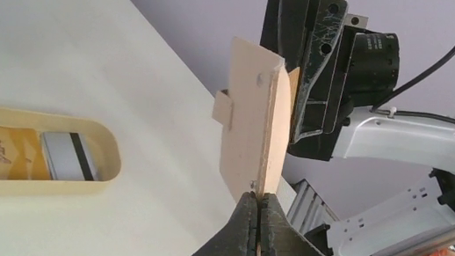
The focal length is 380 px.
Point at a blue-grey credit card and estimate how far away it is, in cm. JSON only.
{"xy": [71, 165], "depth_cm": 51.2}
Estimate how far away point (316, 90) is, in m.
0.291
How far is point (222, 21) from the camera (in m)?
0.832
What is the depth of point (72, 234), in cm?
47.7
